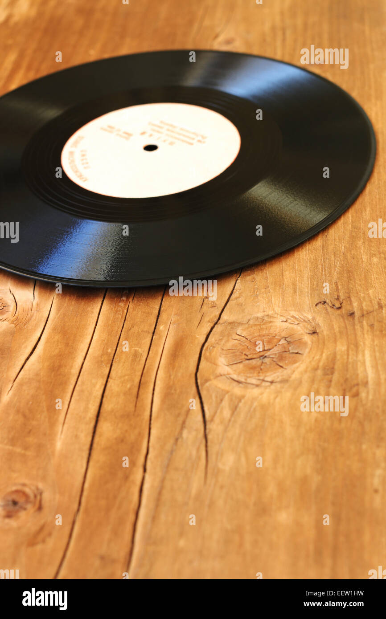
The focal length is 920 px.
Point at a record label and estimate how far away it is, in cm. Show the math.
Location: (150, 150)
Opposite edges: (61, 162), (240, 139)
Span in pixels = sqrt((240 - 61)**2 + (162 - 139)**2) = 180 px
True span ~ 10.0 cm
Depth = focal length * true span / span in pixels = 920 * 10.0 / 180 = 51.1 cm
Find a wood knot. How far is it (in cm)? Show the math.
Location: (261, 349)
Opposite edges: (211, 361), (317, 331)
Span in pixels = sqrt((317 - 211)**2 + (361 - 331)**2) = 110 px
True span ~ 4.9 cm
Depth = focal length * true span / span in pixels = 920 * 4.9 / 110 = 41.0 cm
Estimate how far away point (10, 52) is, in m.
0.669
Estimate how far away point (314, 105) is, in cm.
52.9
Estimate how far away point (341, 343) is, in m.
0.408
